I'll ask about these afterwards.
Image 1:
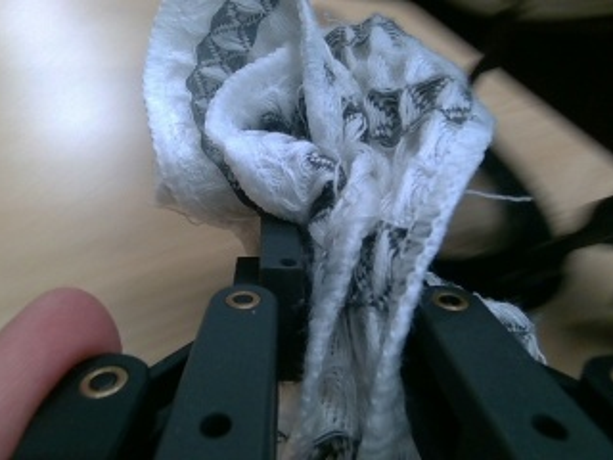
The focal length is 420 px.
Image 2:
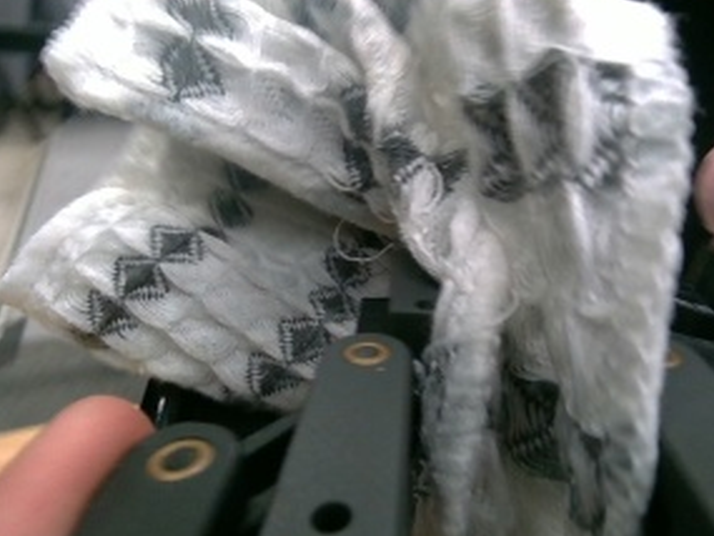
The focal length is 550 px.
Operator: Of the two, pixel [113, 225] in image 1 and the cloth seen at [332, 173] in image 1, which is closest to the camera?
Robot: The cloth seen at [332, 173] in image 1.
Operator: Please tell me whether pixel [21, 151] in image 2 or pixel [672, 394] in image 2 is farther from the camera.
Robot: Pixel [21, 151] in image 2.
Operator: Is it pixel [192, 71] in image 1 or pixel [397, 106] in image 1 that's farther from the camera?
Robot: Pixel [192, 71] in image 1.
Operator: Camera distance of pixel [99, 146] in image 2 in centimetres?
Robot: 281.0 cm.
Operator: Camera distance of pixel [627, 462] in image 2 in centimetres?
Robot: 5.8 cm.
